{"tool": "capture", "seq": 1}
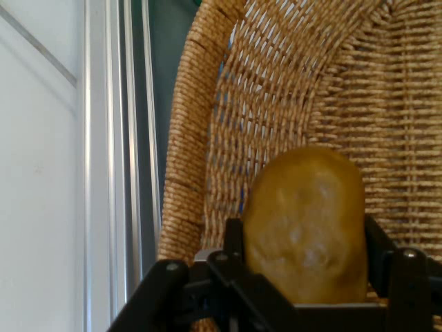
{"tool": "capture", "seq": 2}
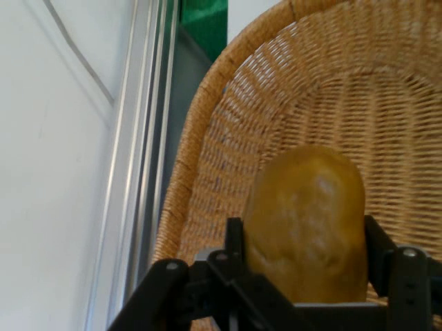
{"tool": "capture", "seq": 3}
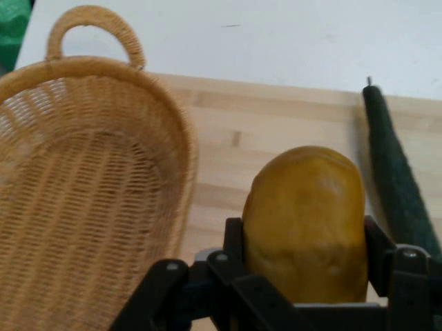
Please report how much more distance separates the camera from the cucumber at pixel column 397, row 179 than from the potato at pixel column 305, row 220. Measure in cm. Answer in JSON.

{"answer_cm": 21.6}

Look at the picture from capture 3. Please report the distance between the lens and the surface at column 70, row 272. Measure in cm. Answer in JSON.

{"answer_cm": 39.4}

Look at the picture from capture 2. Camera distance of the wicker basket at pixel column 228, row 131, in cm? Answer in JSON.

{"answer_cm": 39.4}

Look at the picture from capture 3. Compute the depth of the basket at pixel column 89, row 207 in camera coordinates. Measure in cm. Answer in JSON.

{"answer_cm": 42.5}

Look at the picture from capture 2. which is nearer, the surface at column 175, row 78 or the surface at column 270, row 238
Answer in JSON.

{"answer": "surface at column 270, row 238"}

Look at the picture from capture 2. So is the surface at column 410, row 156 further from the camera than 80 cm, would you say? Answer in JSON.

{"answer": false}

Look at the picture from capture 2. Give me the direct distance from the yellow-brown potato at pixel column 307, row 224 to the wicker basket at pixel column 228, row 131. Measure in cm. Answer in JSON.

{"answer_cm": 24.6}

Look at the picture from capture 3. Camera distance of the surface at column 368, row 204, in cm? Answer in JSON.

{"answer_cm": 40.0}

